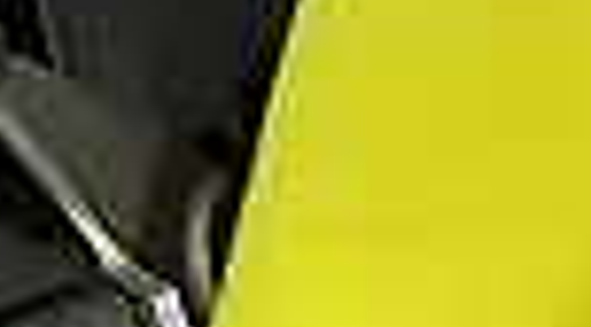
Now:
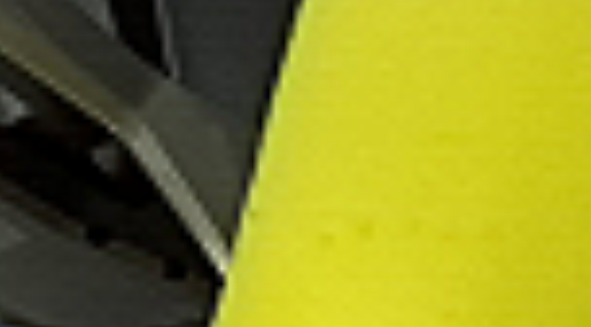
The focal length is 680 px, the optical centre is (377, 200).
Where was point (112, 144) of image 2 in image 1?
out of view
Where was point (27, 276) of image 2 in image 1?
out of view
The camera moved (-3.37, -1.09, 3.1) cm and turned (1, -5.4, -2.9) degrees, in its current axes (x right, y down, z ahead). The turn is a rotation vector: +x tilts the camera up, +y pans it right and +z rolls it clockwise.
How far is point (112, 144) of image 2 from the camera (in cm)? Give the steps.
In image 1: out of view, so can't triangulate
Estimated depth ≈ 24.8 cm
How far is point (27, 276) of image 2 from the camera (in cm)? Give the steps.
In image 1: out of view, so can't triangulate
Estimated depth ≈ 27.0 cm
